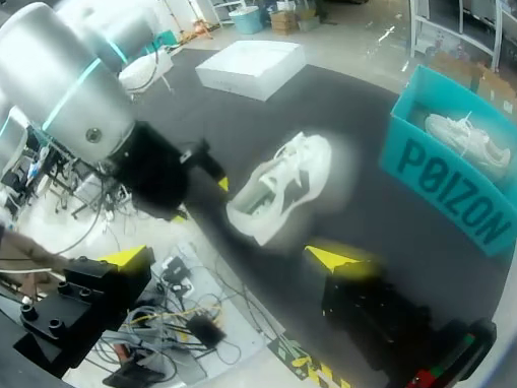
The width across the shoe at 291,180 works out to 0.121 m.
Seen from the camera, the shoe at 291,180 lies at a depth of 0.402 m.
